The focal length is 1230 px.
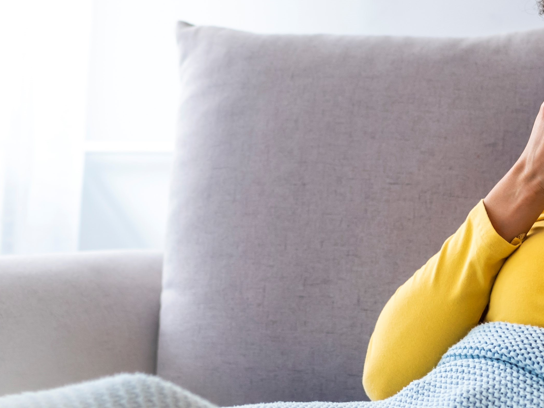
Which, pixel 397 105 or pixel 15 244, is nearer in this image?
pixel 397 105

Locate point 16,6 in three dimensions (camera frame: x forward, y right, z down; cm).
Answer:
(264, -53, -41)

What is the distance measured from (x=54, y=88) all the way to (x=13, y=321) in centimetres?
123

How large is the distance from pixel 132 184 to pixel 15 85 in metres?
0.33

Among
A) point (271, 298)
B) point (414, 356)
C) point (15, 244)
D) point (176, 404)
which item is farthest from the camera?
point (15, 244)

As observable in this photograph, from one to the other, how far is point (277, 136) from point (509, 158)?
31 centimetres

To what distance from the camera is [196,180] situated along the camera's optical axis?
1681 mm

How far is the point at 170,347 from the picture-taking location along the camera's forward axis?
5.45ft

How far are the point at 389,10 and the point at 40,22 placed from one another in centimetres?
83

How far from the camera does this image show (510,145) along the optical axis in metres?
1.57

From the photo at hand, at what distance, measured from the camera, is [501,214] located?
1.32m

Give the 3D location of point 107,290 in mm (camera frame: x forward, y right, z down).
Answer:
(1680, -222, 118)

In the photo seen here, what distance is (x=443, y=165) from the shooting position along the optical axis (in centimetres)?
158

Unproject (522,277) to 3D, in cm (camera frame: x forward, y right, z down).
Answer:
(131, 27, 8)

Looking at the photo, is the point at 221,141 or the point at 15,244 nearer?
the point at 221,141

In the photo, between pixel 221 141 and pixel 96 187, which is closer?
pixel 221 141

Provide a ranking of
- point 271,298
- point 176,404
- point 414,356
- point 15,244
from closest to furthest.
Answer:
point 176,404
point 414,356
point 271,298
point 15,244

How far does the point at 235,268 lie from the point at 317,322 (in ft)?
0.44

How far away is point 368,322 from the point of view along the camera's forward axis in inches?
62.0

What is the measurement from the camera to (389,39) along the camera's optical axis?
5.49 feet

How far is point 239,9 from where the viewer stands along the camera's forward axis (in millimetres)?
2517

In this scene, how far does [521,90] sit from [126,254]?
62 cm

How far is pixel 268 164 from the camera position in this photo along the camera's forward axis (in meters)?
1.63
